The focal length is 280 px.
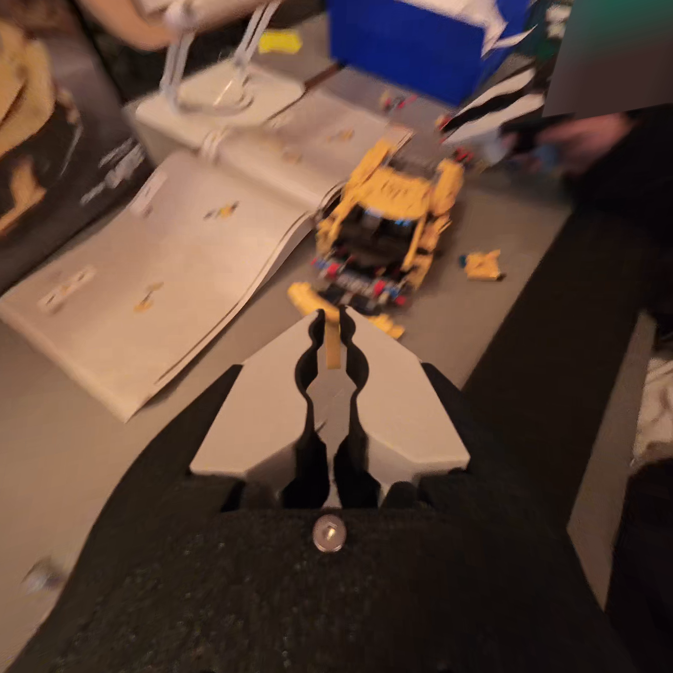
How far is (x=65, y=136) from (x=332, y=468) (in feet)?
1.307

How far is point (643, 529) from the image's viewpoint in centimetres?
21.1

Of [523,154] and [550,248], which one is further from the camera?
[523,154]

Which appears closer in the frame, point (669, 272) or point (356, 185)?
point (356, 185)

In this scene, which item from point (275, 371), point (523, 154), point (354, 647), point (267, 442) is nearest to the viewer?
point (354, 647)

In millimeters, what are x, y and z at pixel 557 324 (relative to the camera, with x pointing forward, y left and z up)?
(273, -214, 12)

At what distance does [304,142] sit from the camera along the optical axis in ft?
1.334

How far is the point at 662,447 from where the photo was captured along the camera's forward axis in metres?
0.236

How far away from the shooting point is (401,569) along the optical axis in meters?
0.045

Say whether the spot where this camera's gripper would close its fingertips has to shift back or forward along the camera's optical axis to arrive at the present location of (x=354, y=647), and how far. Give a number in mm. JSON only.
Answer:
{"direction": "back", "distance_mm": 114}

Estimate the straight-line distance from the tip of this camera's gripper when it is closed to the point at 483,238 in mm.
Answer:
288

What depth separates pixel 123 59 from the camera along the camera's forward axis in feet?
5.546

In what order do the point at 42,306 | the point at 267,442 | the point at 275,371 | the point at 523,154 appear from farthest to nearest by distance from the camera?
the point at 523,154 > the point at 42,306 > the point at 275,371 > the point at 267,442

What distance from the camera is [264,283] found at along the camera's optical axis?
0.984 ft

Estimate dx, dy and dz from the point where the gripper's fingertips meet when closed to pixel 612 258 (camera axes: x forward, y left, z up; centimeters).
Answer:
(15.9, -30.4, 7.2)

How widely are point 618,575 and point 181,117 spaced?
0.691 meters

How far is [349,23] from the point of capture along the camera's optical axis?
1.547 ft

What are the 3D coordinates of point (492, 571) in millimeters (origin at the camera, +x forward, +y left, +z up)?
(45, -25, -38)

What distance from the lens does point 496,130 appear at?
324 mm

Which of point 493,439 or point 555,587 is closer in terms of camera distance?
point 555,587

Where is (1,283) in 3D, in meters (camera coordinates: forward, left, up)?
(0.270, 0.321, 0.051)

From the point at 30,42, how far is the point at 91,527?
1.264 ft

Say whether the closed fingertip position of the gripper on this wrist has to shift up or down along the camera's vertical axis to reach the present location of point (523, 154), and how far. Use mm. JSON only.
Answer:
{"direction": "up", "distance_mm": 223}

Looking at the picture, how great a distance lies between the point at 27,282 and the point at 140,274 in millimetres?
104

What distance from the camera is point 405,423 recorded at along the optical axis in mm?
75

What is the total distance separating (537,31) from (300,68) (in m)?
0.583

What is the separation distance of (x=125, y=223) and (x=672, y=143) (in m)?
0.599
